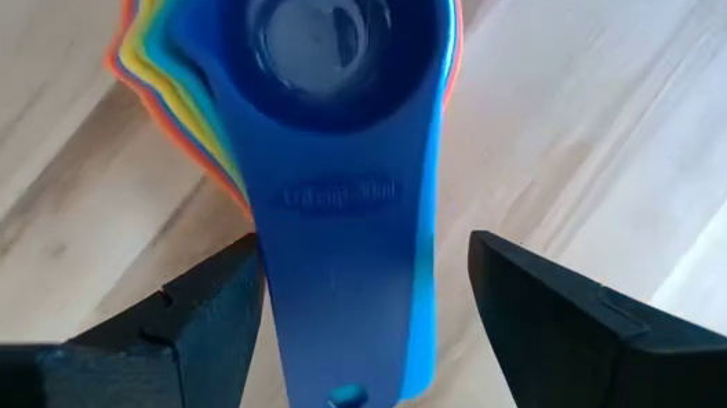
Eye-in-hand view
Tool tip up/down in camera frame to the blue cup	up
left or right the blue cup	left
